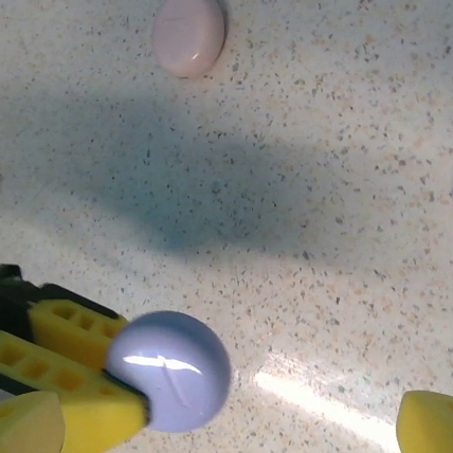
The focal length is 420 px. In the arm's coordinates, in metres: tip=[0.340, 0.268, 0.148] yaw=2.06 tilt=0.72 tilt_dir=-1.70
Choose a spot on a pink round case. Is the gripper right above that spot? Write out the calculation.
Pink round case: at (189, 34)
Where the gripper would land: (389, 310)
Gap right in the picture ≈ -0.105 m
Gap up in the picture ≈ 0.152 m
Picture right, in the arm's axes = (cos(yaw), sin(yaw)) = (cos(2.06), sin(2.06)) = (-0.470, 0.883)
Picture up, in the arm's axes = (-sin(yaw), cos(yaw)) = (-0.883, -0.470)
Move = gap right × picture right + gap up × picture up = -0.105 × (-0.470, 0.883) + 0.152 × (-0.883, -0.470) = (-0.085, -0.164) m
New position = tip + move = (0.340, 0.268) + (-0.085, -0.164) = (0.255, 0.104) m
Distance to move = √((-0.085)² + (-0.164)²) = 0.185 m
Lined up (within 0.02 m)? 0.185 ≥ 0.02, so no
